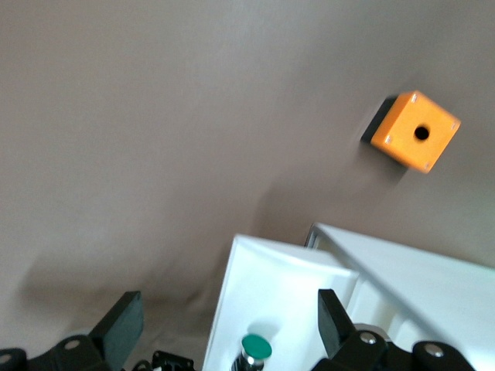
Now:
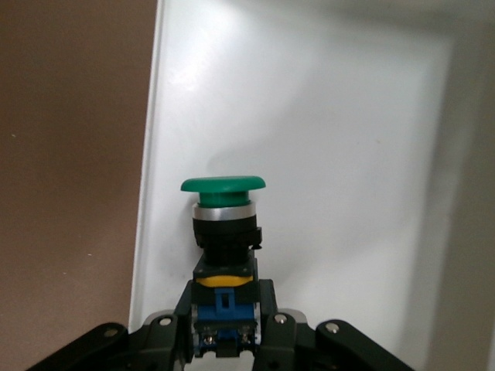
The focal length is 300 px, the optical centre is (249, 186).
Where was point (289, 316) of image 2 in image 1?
on the gripper
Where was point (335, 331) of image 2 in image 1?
on the gripper
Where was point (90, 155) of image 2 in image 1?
[150, 272]
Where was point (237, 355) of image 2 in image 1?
out of view
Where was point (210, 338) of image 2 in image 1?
out of view
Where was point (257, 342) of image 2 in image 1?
on the gripper
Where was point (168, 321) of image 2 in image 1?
on the gripper
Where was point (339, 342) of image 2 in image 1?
on the gripper
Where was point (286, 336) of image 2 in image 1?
on the gripper
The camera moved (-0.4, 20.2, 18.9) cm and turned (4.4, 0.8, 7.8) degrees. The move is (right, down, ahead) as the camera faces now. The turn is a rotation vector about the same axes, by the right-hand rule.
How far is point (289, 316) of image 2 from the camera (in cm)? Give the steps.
Match in image 1: it moves with the camera, so can't triangulate
Estimated depth ≈ 11.8 cm
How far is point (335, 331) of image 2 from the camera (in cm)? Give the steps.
Match in image 1: it moves with the camera, so can't triangulate
Estimated depth ≈ 10.5 cm
